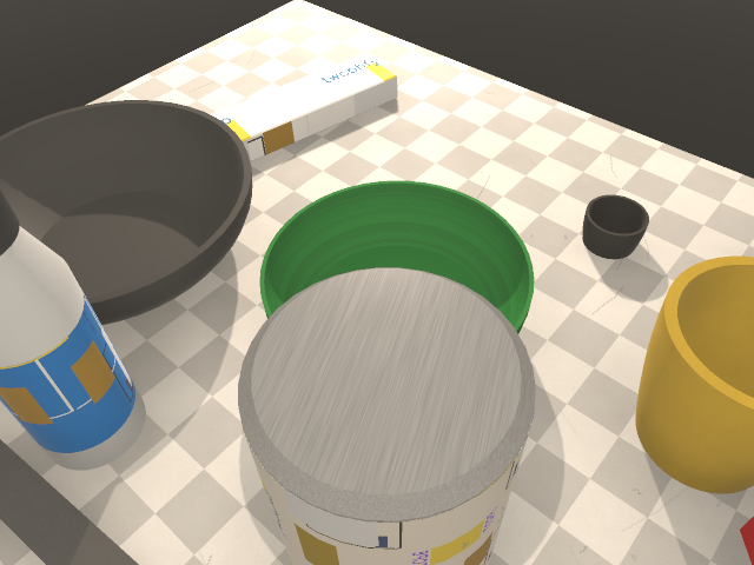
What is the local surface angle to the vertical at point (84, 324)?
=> 0°
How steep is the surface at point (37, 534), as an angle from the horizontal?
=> 0°
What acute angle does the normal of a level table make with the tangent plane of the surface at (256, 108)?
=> 90°
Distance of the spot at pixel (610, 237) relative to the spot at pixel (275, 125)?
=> 20.3 centimeters
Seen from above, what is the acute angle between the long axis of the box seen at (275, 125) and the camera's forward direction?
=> 55°
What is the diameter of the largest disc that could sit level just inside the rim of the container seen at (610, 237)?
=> 2.8 centimeters
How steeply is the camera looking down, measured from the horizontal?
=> 48°
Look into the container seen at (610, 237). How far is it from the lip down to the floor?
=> 1.6 centimeters
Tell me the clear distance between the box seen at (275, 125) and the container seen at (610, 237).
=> 16.1 centimeters
